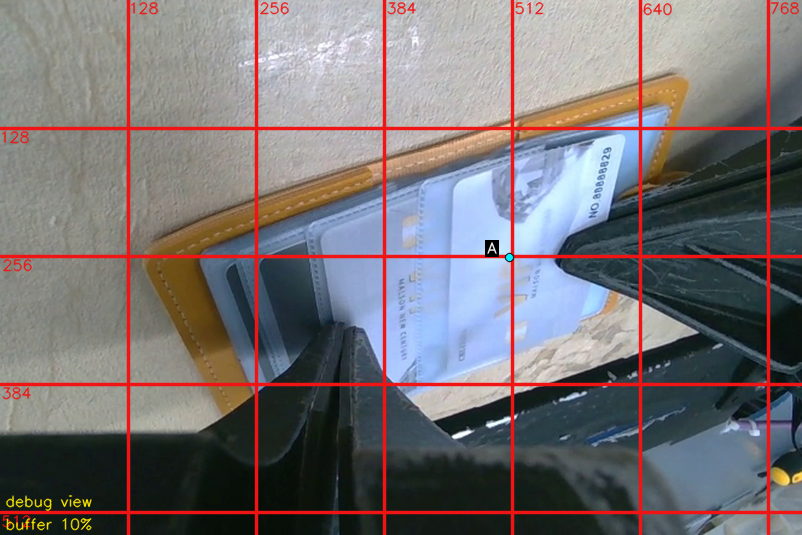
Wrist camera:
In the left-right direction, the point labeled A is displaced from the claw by 5.2 cm to the right.
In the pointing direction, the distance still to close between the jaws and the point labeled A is 2.7 cm.
